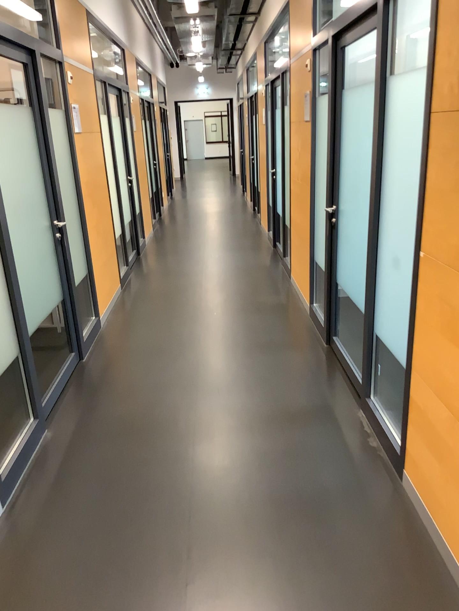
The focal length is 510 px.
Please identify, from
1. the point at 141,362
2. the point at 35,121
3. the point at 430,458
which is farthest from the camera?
the point at 141,362

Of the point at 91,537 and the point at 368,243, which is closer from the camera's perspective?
the point at 91,537

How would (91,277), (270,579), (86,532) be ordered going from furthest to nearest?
1. (91,277)
2. (86,532)
3. (270,579)

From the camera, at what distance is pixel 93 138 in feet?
14.3

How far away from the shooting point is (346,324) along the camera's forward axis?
3824 mm

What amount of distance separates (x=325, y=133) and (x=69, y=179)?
1897mm

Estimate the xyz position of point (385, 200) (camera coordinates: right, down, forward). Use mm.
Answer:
(742, -467, 2410)

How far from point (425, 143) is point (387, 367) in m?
1.67

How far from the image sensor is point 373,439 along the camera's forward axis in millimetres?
2594

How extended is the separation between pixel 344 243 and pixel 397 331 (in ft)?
6.64

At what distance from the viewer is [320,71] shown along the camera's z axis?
12.0 ft

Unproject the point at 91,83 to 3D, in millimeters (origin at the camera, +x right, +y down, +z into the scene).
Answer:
(-1199, -1878, 4422)

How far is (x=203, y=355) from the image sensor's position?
3676 mm

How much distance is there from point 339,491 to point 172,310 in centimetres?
269

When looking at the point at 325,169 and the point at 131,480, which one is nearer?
the point at 131,480

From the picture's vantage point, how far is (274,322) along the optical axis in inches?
167

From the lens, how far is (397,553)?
193cm

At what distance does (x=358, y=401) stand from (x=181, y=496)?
4.01 feet

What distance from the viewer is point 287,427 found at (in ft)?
9.06

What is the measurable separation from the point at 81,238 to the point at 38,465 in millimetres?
1920

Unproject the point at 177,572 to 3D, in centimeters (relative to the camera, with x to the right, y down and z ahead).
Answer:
(-19, 102, 189)

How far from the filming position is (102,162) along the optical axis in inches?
185
